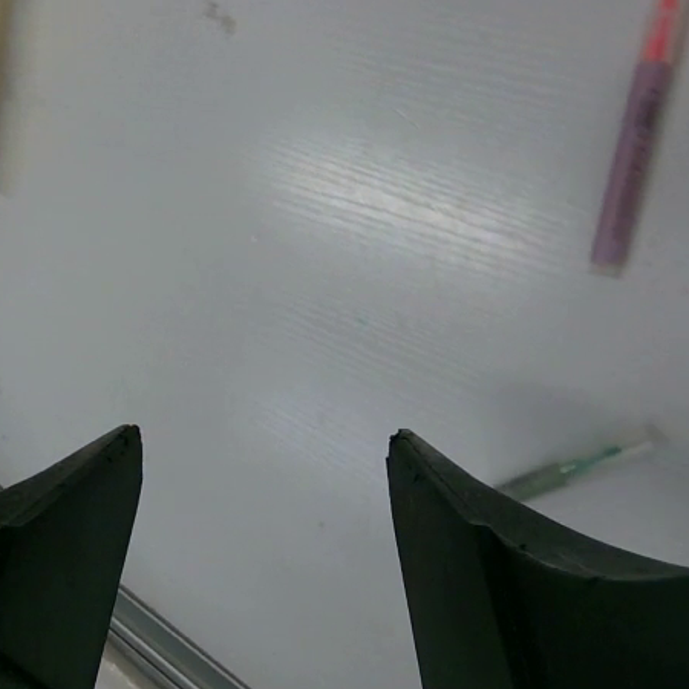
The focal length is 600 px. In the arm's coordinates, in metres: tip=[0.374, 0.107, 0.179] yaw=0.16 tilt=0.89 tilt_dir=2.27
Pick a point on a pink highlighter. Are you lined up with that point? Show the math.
Pink highlighter: at (656, 69)
Going straight down, the gripper lands at: (458, 362)
Error right in the picture ~ 0.073 m
Error up in the picture ~ 0.119 m
Picture right, in the arm's axes = (cos(yaw), sin(yaw)) = (cos(0.16), sin(0.16)) = (0.987, 0.159)
Picture up, in the arm's axes = (-sin(yaw), cos(yaw)) = (-0.159, 0.987)
Move = error right * picture right + error up * picture up = 0.073 * (0.987, 0.159) + 0.119 * (-0.159, 0.987) = (0.053, 0.129) m
Target = tip + move = (0.374, 0.107) + (0.053, 0.129) = (0.427, 0.236) m
Distance to move = sqrt(0.053**2 + 0.129**2) = 0.139 m
Lined up (within 0.02 m)? 0.139 >= 0.02, so no
